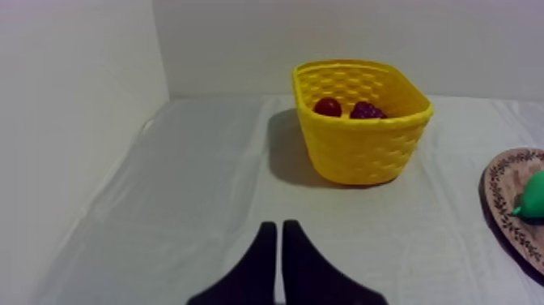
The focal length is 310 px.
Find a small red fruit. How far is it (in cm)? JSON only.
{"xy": [328, 106], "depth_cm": 53.7}
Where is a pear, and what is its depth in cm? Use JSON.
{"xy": [532, 195], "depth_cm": 30.5}
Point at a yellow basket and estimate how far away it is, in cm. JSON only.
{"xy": [359, 144], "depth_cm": 37.1}
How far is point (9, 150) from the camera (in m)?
0.280
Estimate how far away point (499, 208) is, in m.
0.329
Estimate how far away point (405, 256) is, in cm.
31.2
